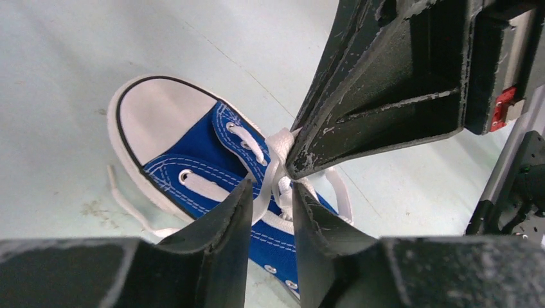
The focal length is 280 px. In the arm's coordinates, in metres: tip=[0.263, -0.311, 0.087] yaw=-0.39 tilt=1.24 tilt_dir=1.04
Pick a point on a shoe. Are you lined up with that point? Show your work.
Shoe: pixel (189, 147)
Where the gripper would land, going straight down: (269, 187)
Error right in the picture ≈ -0.042 m
Error up in the picture ≈ 0.030 m
Picture right, in the arm's axes = (cos(yaw), sin(yaw)) = (cos(-0.39), sin(-0.39)) = (0.925, -0.380)
Picture up, in the arm's axes = (-sin(yaw), cos(yaw)) = (0.380, 0.925)
Move = error right * picture right + error up * picture up = -0.042 * (0.925, -0.380) + 0.030 * (0.380, 0.925) = (-0.027, 0.044) m
Target = tip + move = (0.263, -0.311) + (-0.027, 0.044) = (0.236, -0.267) m
Length of the move = sqrt((-0.027)^2 + 0.044^2) = 0.052 m
Lined up (within 0.02 m)? 0.052 >= 0.02, so no
